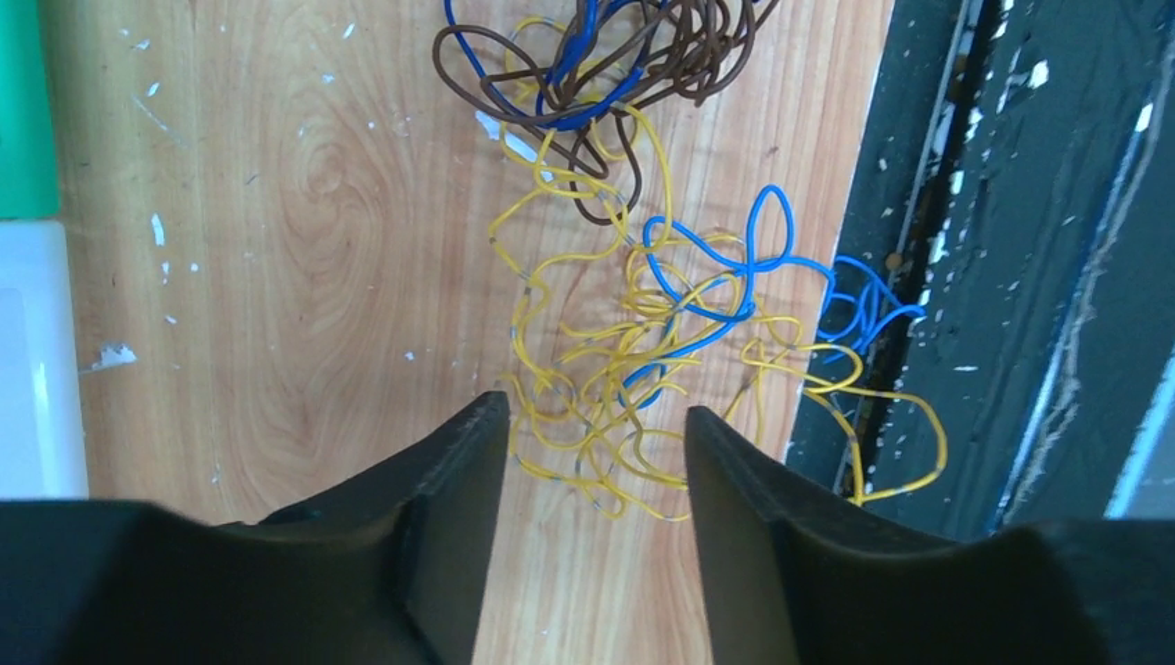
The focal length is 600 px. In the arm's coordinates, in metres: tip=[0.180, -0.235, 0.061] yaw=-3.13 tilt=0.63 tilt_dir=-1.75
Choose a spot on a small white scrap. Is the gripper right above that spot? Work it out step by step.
Small white scrap: at (157, 222)
Going straight down, the gripper lands at: (575, 352)
Error right in the picture ≈ -0.122 m
Error up in the picture ≈ 0.042 m
Picture right, in the arm's axes = (cos(yaw), sin(yaw)) = (cos(-3.13), sin(-3.13)) = (-1.000, -0.012)
Picture up, in the arm's axes = (-sin(yaw), cos(yaw)) = (0.012, -1.000)
Move = error right * picture right + error up * picture up = -0.122 * (-1.000, -0.012) + 0.042 * (0.012, -1.000) = (0.123, -0.041) m
Goal = tip + move = (0.180, -0.235) + (0.123, -0.041) = (0.303, -0.276) m
Length of the move = sqrt(0.123^2 + (-0.041)^2) = 0.130 m
Lined up (within 0.02 m)? 0.130 >= 0.02, so no
